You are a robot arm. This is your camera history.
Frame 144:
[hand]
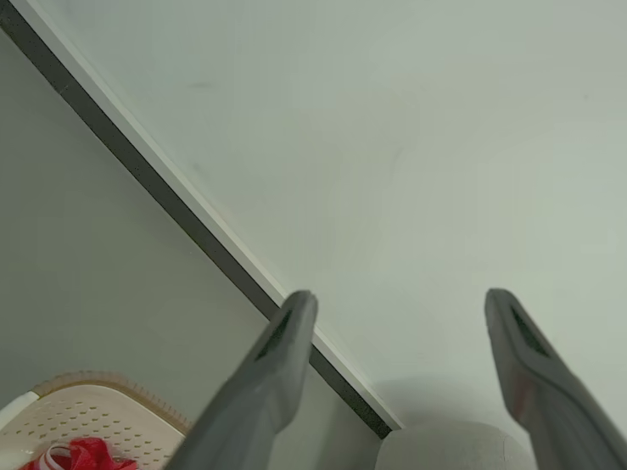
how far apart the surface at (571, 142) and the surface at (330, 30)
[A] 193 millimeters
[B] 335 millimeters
B
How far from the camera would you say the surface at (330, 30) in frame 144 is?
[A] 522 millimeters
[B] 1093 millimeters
A
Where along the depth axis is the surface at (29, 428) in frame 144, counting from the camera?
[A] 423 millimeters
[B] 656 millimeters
A
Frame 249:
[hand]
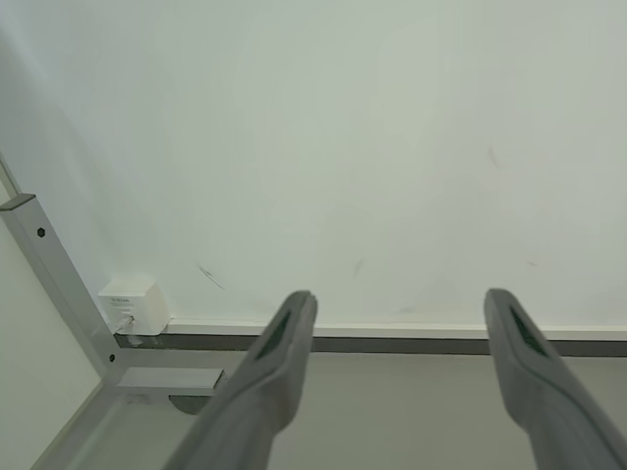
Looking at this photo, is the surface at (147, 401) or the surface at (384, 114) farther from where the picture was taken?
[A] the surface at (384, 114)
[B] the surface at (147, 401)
B
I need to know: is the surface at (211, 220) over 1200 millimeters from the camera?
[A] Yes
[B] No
B
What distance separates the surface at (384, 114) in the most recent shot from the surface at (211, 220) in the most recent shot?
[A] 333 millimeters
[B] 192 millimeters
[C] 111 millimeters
A
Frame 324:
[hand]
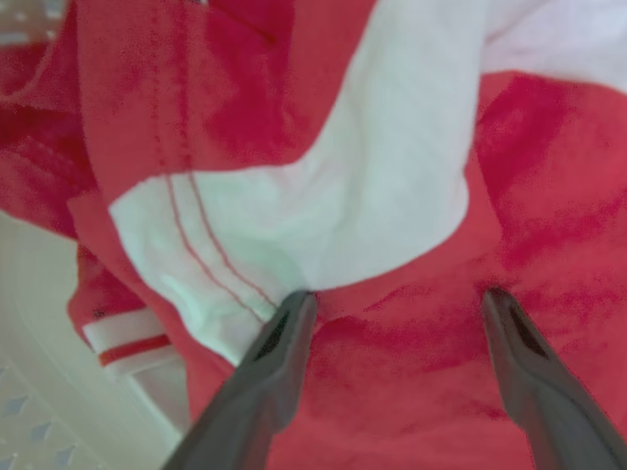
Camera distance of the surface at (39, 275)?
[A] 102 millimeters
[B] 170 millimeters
B
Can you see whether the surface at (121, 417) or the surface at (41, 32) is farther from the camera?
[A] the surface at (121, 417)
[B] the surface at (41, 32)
A
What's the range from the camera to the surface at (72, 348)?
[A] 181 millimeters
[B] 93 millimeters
A
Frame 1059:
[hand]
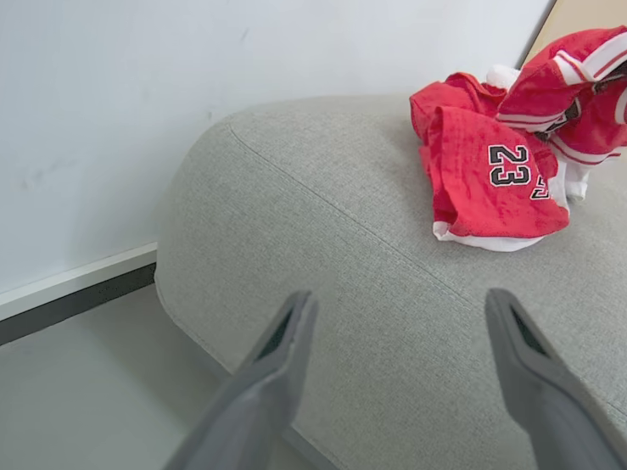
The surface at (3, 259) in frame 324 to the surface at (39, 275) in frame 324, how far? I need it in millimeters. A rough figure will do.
12 millimeters.
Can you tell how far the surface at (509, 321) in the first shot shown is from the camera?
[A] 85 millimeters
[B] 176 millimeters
A
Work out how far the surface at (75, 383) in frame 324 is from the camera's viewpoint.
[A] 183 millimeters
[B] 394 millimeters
A
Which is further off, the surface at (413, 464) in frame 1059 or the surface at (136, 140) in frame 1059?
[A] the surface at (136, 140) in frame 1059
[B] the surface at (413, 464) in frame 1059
A
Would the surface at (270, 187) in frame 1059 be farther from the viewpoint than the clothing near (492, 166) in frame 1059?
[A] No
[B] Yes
B
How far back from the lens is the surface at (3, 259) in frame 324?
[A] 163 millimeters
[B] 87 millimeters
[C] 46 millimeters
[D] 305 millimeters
A
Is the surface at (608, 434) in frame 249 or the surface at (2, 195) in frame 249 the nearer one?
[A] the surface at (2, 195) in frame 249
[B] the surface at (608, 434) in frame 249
B
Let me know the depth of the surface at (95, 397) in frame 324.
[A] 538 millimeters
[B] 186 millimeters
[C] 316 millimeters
B
